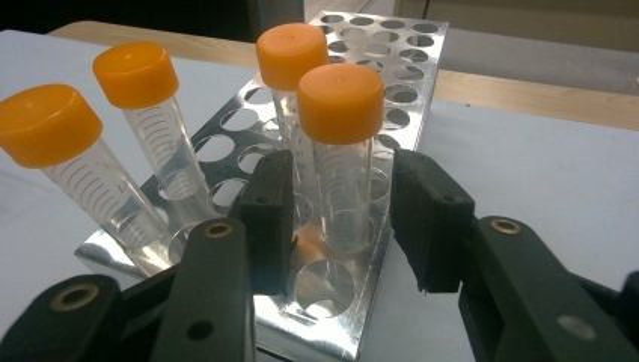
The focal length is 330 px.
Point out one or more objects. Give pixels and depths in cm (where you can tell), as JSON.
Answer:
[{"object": "metal tube rack", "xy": [410, 74], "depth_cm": 18.9}, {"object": "clear orange-capped tube", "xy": [341, 106]}]

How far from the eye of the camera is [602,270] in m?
0.183

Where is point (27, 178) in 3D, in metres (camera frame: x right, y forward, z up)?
(-0.218, 0.244, 0.002)

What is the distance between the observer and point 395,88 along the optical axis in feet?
0.586

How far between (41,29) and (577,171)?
1.208 meters

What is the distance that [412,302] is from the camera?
172 mm

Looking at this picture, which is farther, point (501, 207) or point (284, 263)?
point (501, 207)

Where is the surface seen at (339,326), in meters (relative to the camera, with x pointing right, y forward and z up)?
(0.006, 0.091, -0.041)

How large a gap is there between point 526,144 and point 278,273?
0.260 m

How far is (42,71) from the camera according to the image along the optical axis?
1.188 feet

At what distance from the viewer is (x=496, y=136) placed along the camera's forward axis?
10.61 inches

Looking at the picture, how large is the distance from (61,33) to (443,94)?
0.553 m

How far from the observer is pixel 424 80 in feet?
0.605

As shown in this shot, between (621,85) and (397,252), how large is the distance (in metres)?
2.057

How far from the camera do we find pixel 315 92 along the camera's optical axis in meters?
0.075

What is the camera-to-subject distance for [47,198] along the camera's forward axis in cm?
23.0

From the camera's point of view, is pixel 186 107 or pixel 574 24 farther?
pixel 574 24
